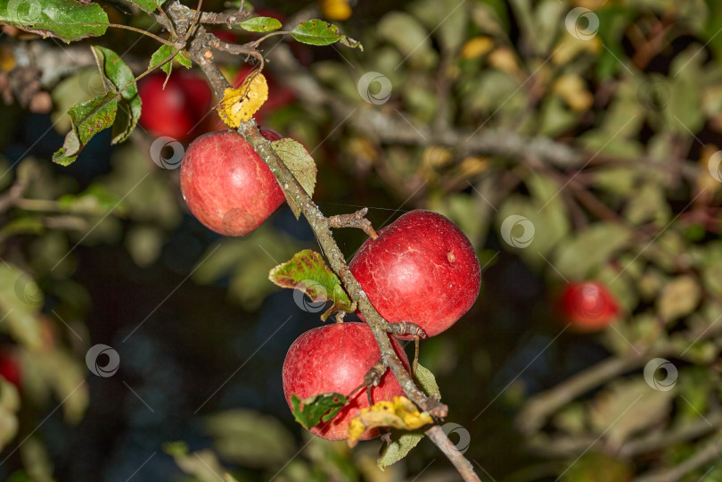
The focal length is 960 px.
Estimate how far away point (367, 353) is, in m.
0.49
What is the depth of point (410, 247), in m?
0.52
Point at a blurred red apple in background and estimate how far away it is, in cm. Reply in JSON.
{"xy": [175, 104], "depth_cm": 84.5}
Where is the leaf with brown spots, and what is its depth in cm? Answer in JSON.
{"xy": [312, 283], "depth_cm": 46.6}
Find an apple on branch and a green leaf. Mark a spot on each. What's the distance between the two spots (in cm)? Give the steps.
Apple on branch: at (419, 271), depth ≈ 51.2 cm
Green leaf: at (406, 436), depth ≈ 48.6 cm
Gap across the image ≈ 8.3 cm
Depth gap = 51.2 - 48.6 = 2.6 cm
Straight-line distance = √(gap across the image² + depth gap²) = √(8.3² + 2.6²) = 8.7 cm
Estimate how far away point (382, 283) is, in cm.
51.2
